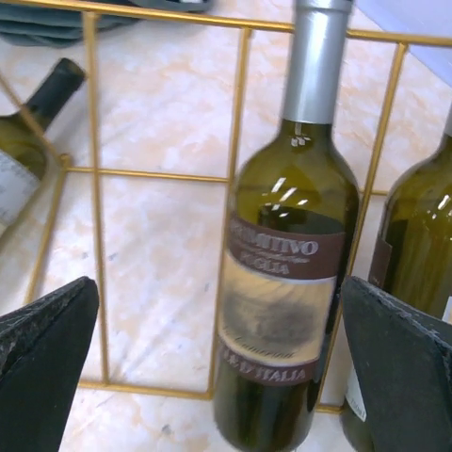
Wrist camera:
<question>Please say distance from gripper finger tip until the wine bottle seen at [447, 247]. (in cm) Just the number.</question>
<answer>13.5</answer>
